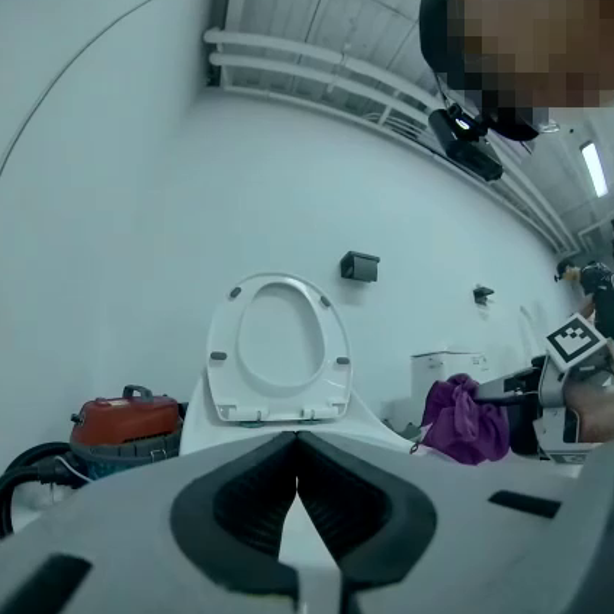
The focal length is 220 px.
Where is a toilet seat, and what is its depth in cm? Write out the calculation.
Position in the image: (279, 350)
Opposite edges: (208, 347), (349, 347)
Size in the image = 349 - 208 = 141 px
Physical size ~ 36.1 cm
Distance = focal length * physical size / size in the image = 220 * 36.1 / 141 = 56.3 cm
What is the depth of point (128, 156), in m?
0.865
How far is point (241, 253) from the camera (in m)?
0.958
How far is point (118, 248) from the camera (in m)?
0.799
